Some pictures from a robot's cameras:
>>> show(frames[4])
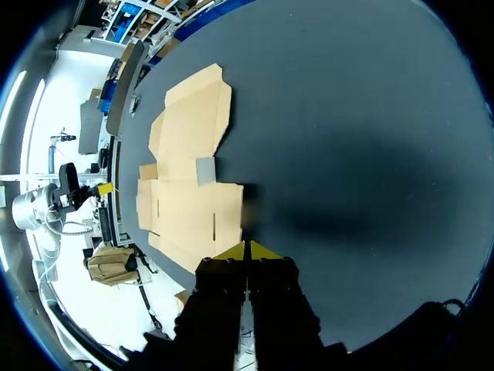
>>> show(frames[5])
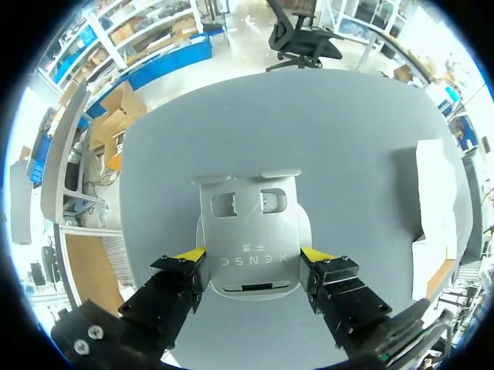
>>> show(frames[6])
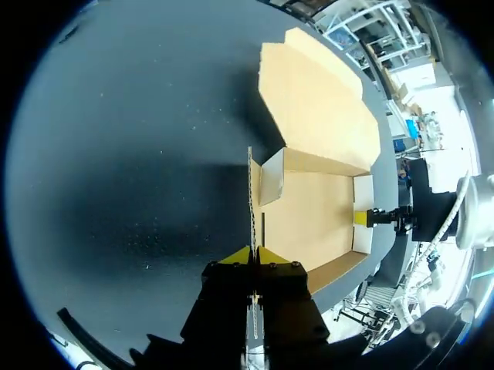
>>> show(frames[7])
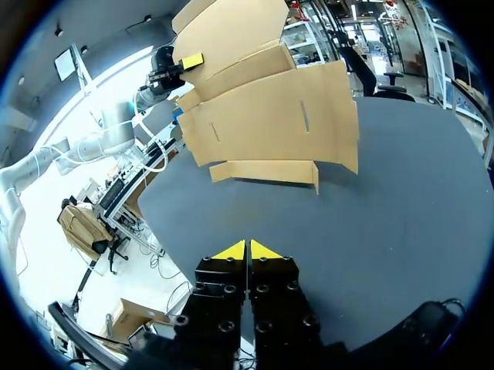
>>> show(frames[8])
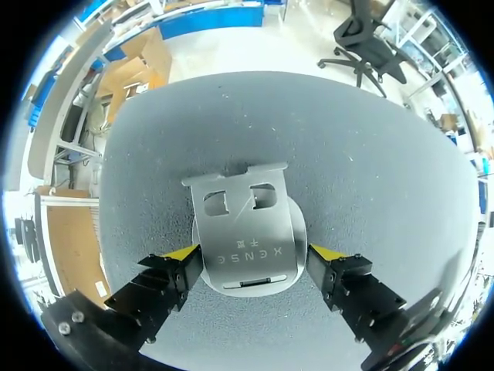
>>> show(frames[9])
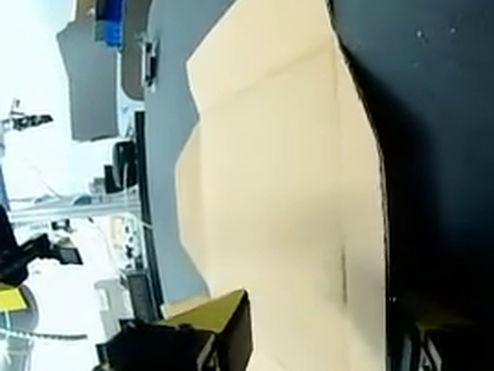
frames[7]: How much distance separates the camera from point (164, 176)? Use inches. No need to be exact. 25 inches or so.
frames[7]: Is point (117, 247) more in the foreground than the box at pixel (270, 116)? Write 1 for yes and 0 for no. 0
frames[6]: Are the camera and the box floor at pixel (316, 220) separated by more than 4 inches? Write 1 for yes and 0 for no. 1
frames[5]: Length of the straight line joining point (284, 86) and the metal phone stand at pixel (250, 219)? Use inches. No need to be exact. They're about 12 inches apart.
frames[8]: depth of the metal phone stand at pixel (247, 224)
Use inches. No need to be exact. Approximately 4 inches.
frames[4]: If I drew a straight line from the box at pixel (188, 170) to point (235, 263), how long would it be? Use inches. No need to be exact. I get 9 inches.
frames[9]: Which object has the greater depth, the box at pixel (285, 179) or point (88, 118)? Point (88, 118).
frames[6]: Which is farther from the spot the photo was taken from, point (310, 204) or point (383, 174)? My answer is point (383, 174).
